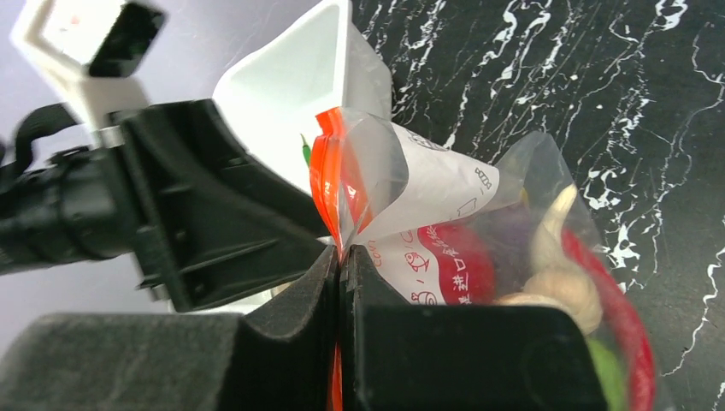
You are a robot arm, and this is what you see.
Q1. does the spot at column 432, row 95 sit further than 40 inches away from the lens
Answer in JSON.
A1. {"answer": false}

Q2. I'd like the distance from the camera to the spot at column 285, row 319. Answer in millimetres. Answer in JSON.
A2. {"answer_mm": 75}

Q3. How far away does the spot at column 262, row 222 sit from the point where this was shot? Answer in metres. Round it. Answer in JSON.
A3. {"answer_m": 0.19}

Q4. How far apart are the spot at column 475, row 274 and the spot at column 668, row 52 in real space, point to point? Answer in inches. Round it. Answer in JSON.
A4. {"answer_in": 13}

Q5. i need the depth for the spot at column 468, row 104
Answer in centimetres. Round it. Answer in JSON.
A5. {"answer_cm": 48}

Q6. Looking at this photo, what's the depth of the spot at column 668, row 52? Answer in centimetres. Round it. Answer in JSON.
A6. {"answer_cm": 35}

